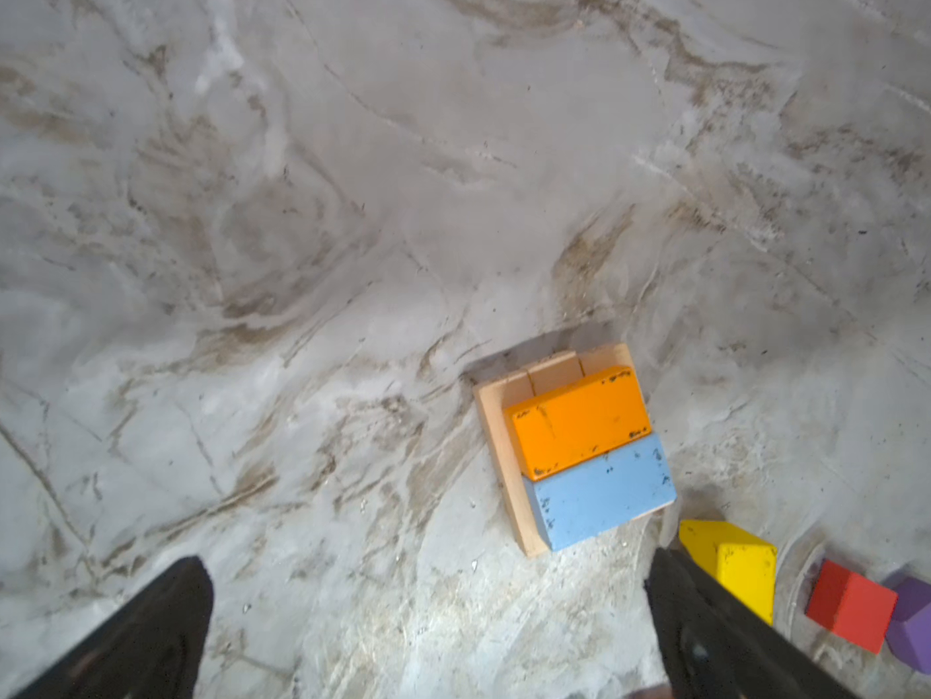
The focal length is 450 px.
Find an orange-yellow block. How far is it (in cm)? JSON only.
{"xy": [574, 422], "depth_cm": 19.3}
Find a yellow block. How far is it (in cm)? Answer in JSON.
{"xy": [733, 555], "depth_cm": 20.0}
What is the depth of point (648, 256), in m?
0.23
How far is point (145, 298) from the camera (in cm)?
19.7
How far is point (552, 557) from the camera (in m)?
0.22
